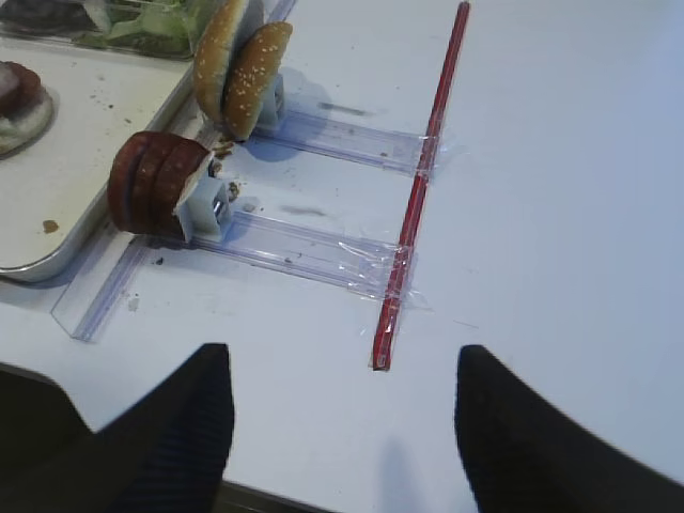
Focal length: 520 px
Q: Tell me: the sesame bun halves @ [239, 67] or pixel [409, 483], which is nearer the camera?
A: Pixel [409, 483].
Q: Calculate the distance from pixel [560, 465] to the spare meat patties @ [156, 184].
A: Roughly 27.1 cm.
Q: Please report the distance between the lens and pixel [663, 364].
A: Roughly 30.6 cm.
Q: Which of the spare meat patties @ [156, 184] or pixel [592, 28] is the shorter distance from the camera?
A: The spare meat patties @ [156, 184].
